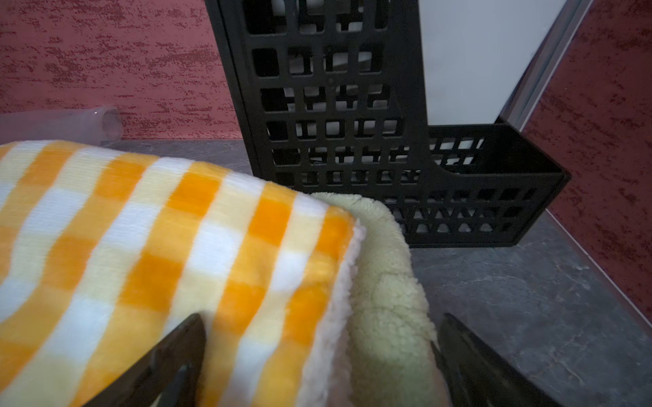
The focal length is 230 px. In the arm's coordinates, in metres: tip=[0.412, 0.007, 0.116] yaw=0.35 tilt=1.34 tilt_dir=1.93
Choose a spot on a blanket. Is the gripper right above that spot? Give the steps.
Blanket: pixel (139, 240)
Spot straight below the gripper: (323, 330)
Error right in the picture: about -0.076 m
Error up in the picture: about 0.021 m
Picture right, in the arm's axes = (cos(yaw), sin(yaw)) = (cos(0.35), sin(0.35)) = (0.939, 0.343)
Picture up, in the arm's axes = (-sin(yaw), cos(yaw)) = (-0.343, 0.939)
Move = error right * picture right + error up * picture up = -0.076 * (0.939, 0.343) + 0.021 * (-0.343, 0.939) = (-0.079, -0.006) m
New position = tip + move = (0.412, 0.007) + (-0.079, -0.006) = (0.333, 0.001) m
Distance to move = sqrt((-0.079)^2 + (-0.006)^2) = 0.079 m
Lined up (within 0.02 m)? 0.079 >= 0.02, so no
